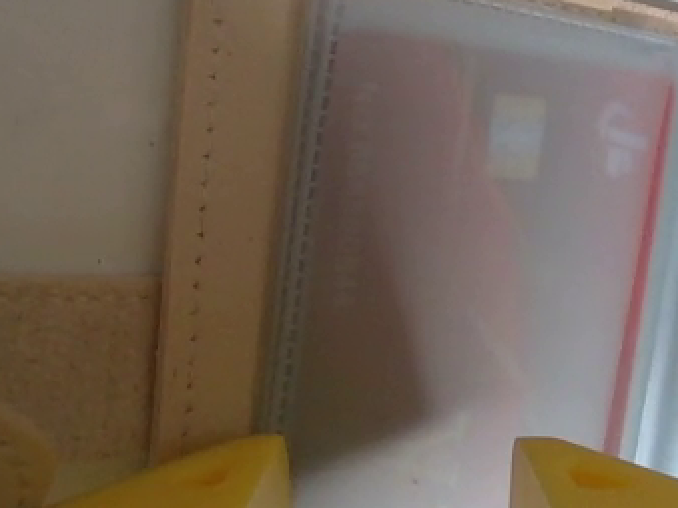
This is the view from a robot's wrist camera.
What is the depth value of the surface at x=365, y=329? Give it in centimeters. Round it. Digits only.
10

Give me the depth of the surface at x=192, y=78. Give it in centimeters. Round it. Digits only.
9

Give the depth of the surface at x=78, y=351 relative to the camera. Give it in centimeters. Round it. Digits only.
9

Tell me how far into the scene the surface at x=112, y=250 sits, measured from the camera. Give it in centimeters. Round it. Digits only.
9

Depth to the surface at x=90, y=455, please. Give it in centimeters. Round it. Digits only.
9

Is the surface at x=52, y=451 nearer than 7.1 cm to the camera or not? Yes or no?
No.

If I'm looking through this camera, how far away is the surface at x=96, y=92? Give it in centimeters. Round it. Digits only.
9

